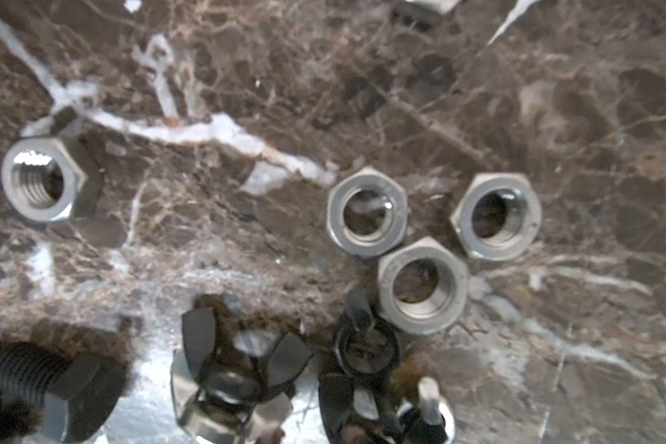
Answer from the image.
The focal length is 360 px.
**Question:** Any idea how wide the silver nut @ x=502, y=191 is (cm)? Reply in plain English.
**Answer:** Somewhere near 2.3 cm.

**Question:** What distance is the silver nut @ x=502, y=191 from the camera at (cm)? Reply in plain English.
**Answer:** The depth is 9.6 cm.

